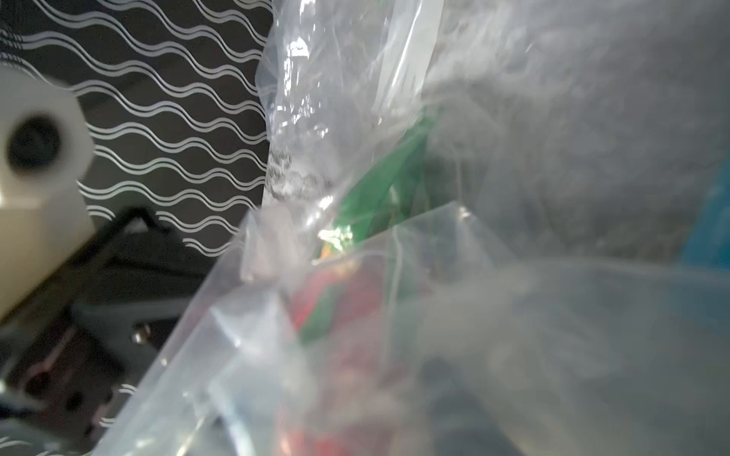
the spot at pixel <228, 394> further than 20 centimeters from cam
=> Nope
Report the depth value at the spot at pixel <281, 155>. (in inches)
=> 14.7
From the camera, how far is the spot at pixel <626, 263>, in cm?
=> 9.5
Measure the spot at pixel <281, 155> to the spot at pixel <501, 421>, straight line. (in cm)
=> 36.5
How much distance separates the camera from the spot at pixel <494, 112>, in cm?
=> 13.4
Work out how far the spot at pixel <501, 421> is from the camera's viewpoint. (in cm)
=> 10.5
